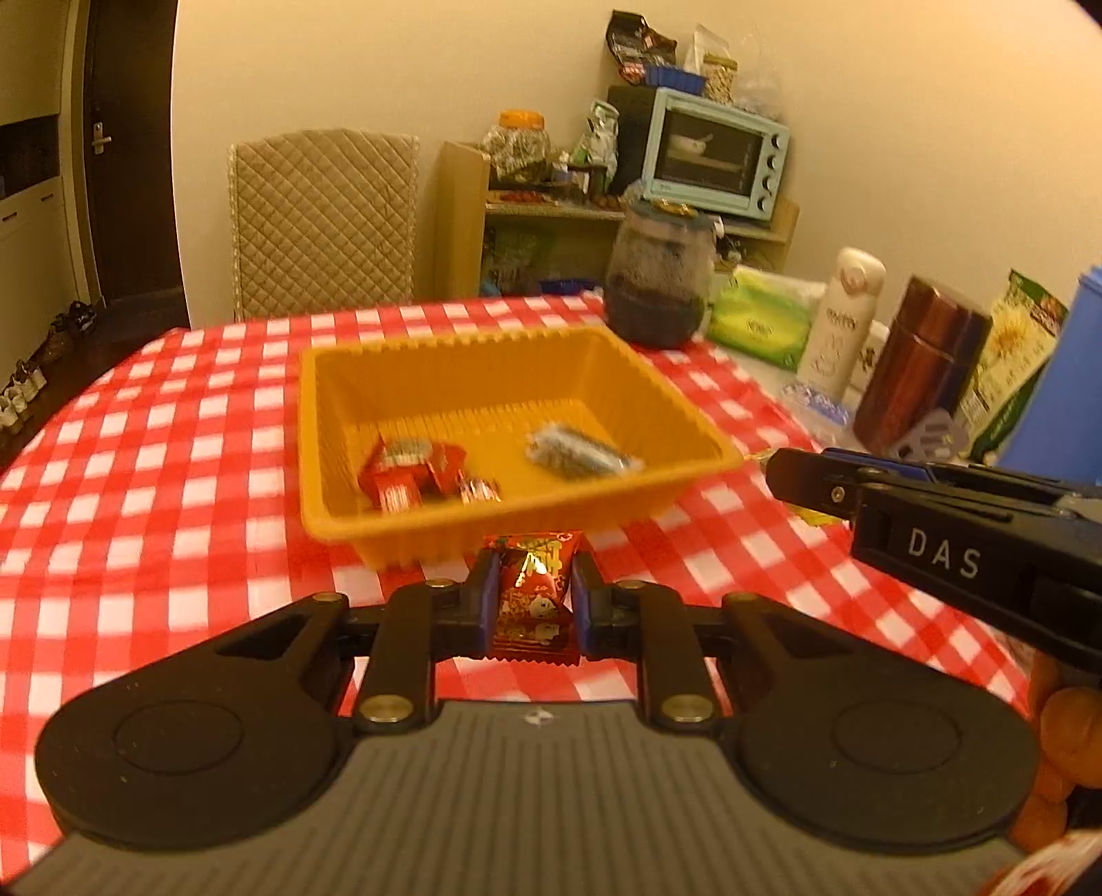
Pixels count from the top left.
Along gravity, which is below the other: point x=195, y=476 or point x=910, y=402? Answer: Point x=195, y=476.
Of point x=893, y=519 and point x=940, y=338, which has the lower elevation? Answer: Point x=940, y=338.
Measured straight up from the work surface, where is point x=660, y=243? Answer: 5.0 in.
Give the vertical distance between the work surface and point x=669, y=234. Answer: 5.4 in.
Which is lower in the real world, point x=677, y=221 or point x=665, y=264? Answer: Point x=665, y=264.
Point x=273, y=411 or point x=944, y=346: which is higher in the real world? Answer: Point x=944, y=346.
